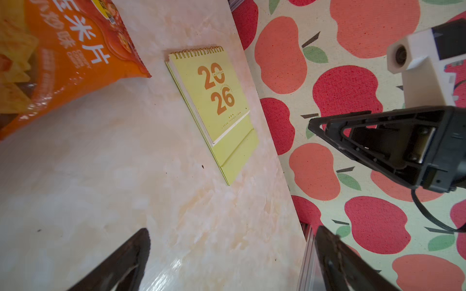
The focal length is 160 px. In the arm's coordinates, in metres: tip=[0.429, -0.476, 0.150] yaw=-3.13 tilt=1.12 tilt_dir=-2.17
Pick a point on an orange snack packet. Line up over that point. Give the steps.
Orange snack packet: pixel (68, 51)
Going straight down, the gripper lands at: (138, 222)
Offset right in the picture ≈ -0.089 m
Offset up in the picture ≈ 0.117 m
Picture right, in the arm's axes = (cos(yaw), sin(yaw)) = (cos(-3.13), sin(-3.13)) = (-1.000, -0.012)
Picture up, in the arm's axes = (-sin(yaw), cos(yaw)) = (0.012, -1.000)
Move = offset right · picture right + offset up · picture up = -0.089 · (-1.000, -0.012) + 0.117 · (0.012, -1.000) = (0.090, -0.116) m
Target = tip + move = (0.429, -0.476) + (0.090, -0.116) = (0.519, -0.592) m
Distance to move = √(0.090² + (-0.116)²) = 0.147 m
Lined up already (within 0.02 m)? 0.147 ≥ 0.02, so no
